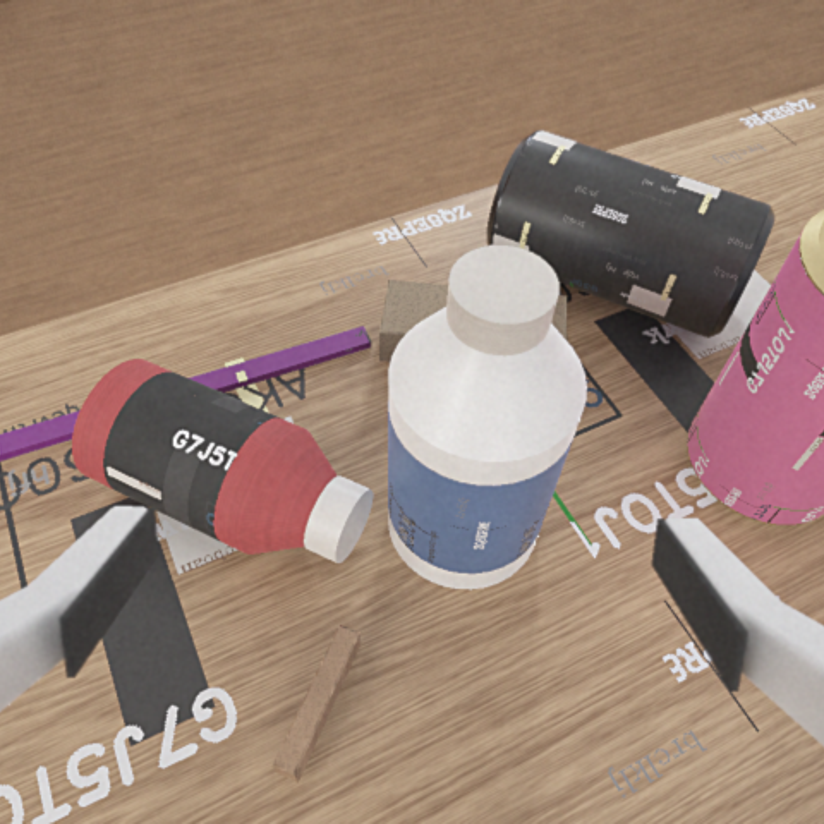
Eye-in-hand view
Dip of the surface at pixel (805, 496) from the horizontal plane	90 degrees
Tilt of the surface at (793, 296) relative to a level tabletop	90 degrees
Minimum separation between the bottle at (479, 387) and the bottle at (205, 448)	0.6 cm
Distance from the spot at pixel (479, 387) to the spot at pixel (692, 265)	17.1 cm
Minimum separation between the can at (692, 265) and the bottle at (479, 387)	9.9 cm
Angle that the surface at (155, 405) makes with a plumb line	89 degrees
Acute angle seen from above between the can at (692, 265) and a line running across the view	28 degrees
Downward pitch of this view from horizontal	54 degrees
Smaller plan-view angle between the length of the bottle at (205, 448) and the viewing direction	66 degrees
